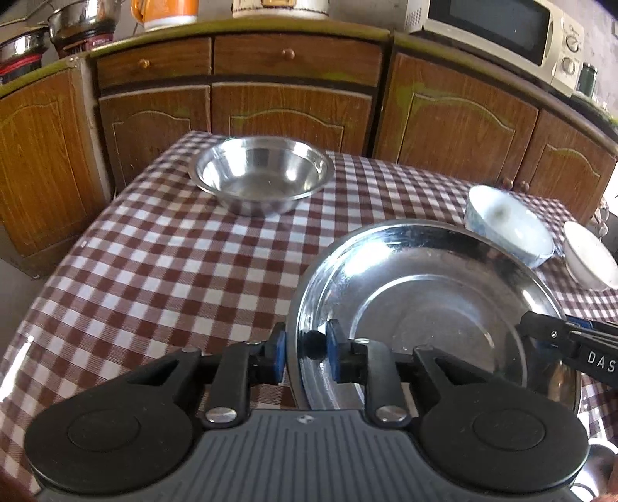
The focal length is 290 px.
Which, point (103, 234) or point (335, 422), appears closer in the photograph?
point (335, 422)

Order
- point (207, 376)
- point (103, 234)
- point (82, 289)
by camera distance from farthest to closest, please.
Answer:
point (103, 234) > point (82, 289) > point (207, 376)

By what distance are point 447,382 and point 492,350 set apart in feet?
0.465

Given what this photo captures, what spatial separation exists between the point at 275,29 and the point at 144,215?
1.529 ft

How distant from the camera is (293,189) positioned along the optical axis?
1.140 feet

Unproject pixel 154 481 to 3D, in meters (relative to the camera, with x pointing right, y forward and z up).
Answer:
(-0.028, 0.035, -0.040)

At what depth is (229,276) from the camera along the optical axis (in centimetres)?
25.0

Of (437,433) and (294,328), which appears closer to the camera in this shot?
(437,433)

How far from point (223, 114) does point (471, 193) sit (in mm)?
553

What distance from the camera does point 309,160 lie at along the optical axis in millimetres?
342

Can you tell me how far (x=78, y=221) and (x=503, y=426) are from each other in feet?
3.455

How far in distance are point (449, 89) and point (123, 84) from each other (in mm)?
787

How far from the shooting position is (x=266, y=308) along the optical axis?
23.2cm

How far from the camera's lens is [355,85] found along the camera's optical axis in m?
0.517

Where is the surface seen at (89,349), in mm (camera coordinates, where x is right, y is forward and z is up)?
(-172, 172, -68)

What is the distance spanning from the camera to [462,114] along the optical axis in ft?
1.629

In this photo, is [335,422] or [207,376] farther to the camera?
[207,376]

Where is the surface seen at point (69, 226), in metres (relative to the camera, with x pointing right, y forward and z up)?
(-0.780, 0.699, 0.119)

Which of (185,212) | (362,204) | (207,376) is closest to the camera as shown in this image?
(207,376)

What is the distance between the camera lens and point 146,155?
2.188 ft

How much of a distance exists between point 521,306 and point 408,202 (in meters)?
0.230

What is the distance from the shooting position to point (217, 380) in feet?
0.242

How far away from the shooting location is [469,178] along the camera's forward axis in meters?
0.590
